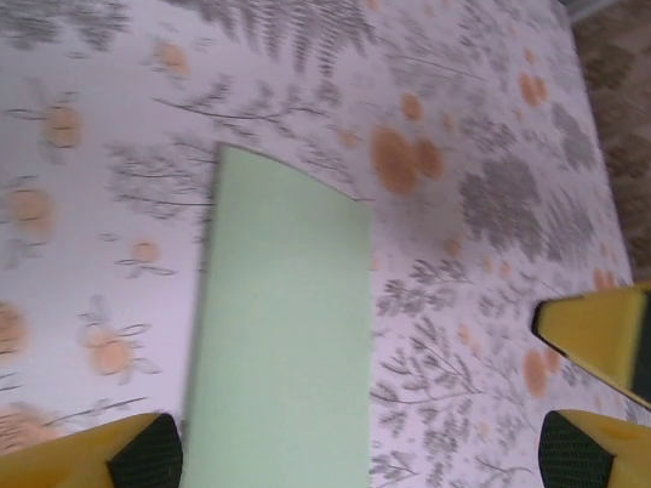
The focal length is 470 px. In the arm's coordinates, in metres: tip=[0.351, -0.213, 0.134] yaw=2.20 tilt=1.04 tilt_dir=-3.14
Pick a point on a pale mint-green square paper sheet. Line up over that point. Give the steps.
Pale mint-green square paper sheet: pixel (275, 477)
Where the gripper would land: (136, 428)
Offset right in the picture ≈ 0.064 m
Offset up in the picture ≈ -0.022 m
Picture right, in the arm's axes = (cos(yaw), sin(yaw)) = (cos(2.20), sin(2.20)) = (-0.589, 0.808)
Picture up, in the arm's axes = (-sin(yaw), cos(yaw)) = (-0.808, -0.589)
Move = offset right × picture right + offset up × picture up = 0.064 × (-0.589, 0.808) + (-0.022) × (-0.808, -0.589) = (-0.020, 0.065) m
Target = tip + move = (0.351, -0.213) + (-0.020, 0.065) = (0.331, -0.148) m
Length of the move = √((-0.020)² + 0.065²) = 0.068 m
Lined up before the move (within 0.02 m)? 0.068 ≥ 0.02, so no
